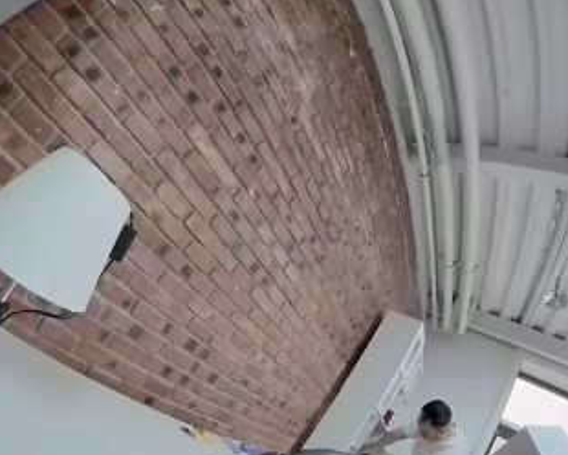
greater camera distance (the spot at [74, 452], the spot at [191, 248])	spot at [191, 248]
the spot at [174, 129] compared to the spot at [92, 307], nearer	spot at [92, 307]
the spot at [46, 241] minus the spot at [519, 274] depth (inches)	-73
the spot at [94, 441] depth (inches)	14
